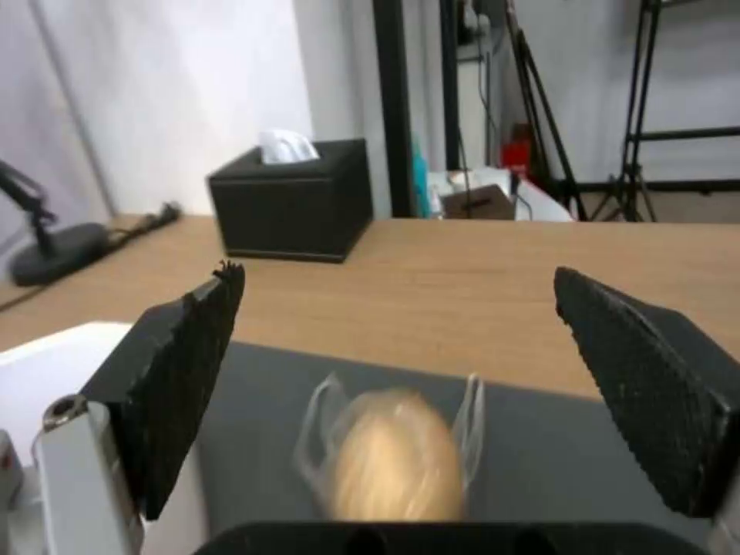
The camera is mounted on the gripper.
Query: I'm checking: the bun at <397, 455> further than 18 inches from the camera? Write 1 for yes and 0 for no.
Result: 0
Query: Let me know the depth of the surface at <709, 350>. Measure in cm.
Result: Its depth is about 7.9 centimetres.
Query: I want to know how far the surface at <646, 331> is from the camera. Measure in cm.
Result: 8.7 centimetres, roughly.
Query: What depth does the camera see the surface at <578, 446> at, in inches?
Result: 10.2 inches from the camera.
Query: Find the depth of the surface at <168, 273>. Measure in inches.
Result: I'd estimate 22.2 inches.
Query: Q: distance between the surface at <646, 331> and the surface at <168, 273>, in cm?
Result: About 60.4 centimetres apart.
